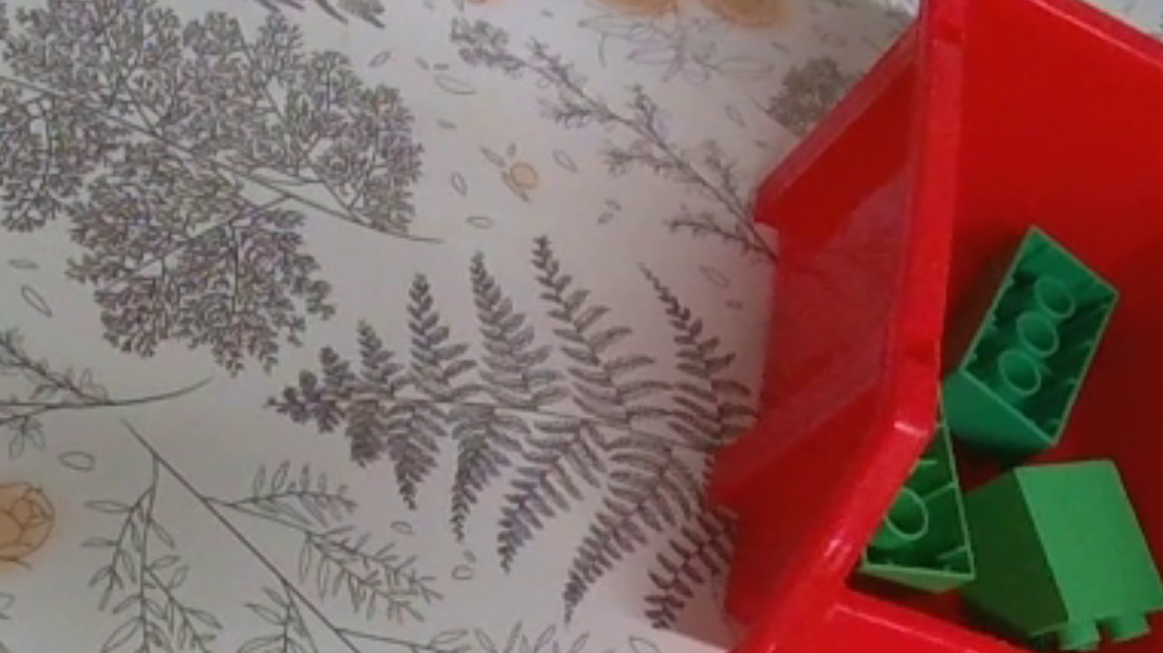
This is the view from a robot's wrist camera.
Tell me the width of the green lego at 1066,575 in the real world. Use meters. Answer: 0.040m
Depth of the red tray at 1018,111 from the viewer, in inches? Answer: 12.1in
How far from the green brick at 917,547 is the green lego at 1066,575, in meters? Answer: 0.033m
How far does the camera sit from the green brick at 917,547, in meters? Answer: 0.286m
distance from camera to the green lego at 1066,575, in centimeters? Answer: 27.6cm
